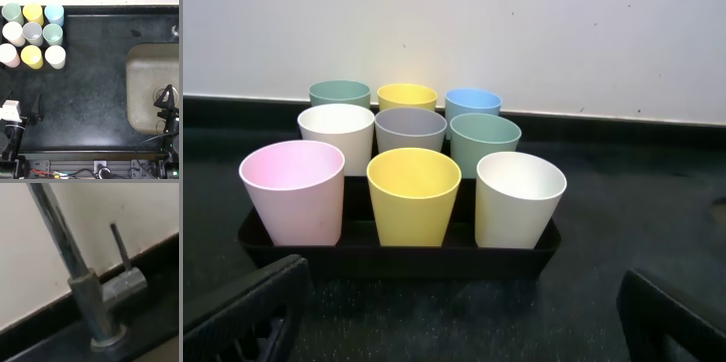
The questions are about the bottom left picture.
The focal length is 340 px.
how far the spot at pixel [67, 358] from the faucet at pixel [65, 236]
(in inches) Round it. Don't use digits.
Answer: Six inches
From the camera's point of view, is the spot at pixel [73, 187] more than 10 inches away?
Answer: Yes
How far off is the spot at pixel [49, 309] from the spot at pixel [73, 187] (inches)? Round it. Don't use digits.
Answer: Seven inches
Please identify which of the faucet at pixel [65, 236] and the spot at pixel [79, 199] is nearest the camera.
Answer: The faucet at pixel [65, 236]
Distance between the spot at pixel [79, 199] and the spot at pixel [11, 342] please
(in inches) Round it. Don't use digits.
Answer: Nine inches
